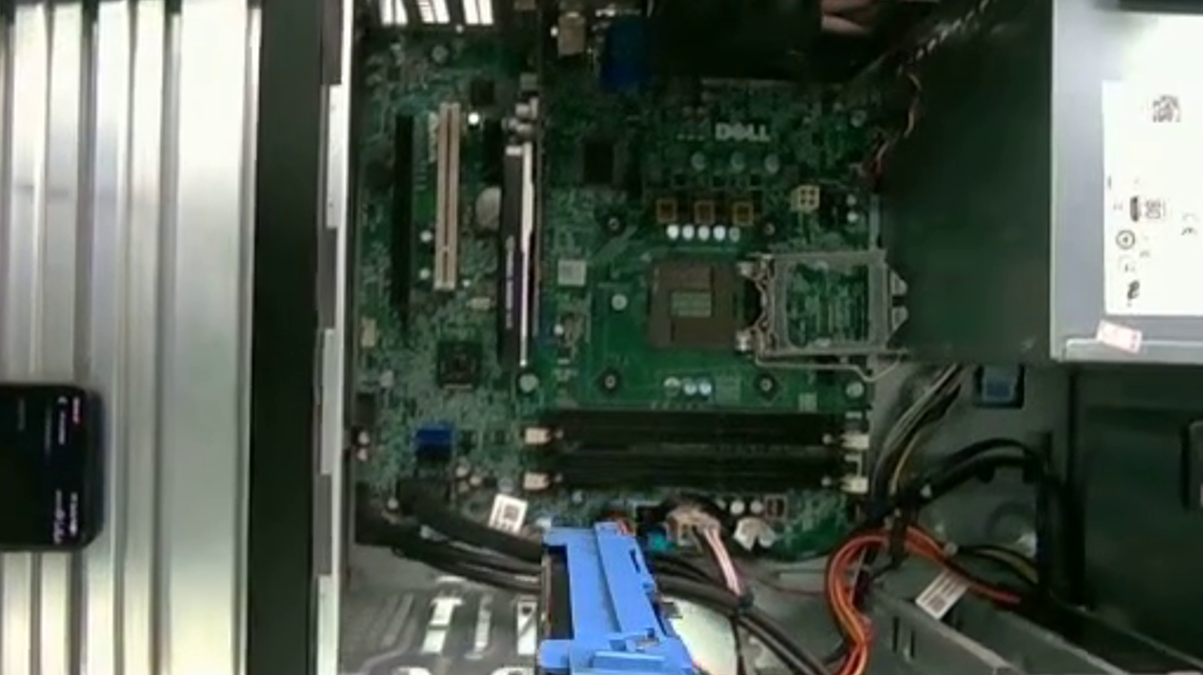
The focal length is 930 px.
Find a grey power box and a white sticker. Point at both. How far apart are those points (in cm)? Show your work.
Grey power box: pixel (1081, 182), depth ≈ 31.0 cm
White sticker: pixel (1164, 130), depth ≈ 31.1 cm
Gap across the image ≈ 3.4 cm
Depth gap = 31.1 − 31.0 = 0.1 cm
Straight-line distance = √(gap across the image² + depth gap²) = √(3.4² + 0.1²) = 3.4 cm
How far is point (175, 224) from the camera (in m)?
0.449
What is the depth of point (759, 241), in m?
0.446
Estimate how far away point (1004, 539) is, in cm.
46.0
